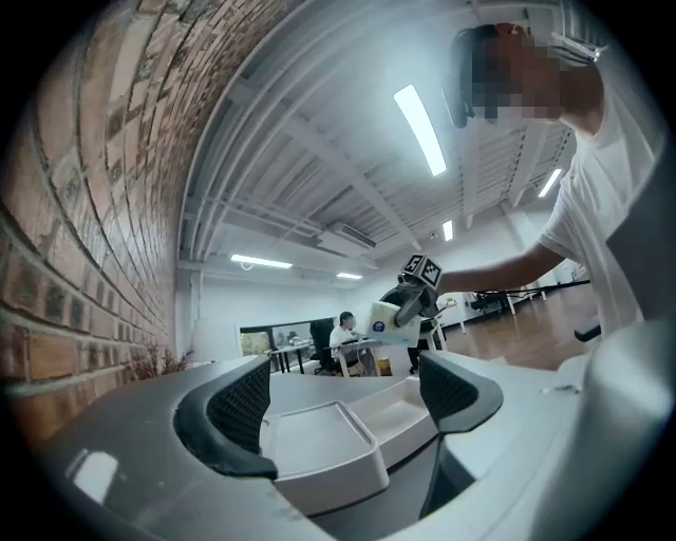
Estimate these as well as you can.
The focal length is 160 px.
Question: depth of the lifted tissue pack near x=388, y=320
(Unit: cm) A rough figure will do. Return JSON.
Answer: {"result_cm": 32}

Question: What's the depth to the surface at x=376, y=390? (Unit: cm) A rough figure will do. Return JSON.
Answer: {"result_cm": 52}

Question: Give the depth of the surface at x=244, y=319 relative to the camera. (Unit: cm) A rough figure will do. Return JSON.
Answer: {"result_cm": 324}

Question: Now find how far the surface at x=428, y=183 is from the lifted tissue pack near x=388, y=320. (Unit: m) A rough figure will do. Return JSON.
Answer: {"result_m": 3.09}

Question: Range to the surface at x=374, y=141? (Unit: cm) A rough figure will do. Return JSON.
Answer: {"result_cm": 165}

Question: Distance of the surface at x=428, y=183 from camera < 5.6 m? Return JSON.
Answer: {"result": true}

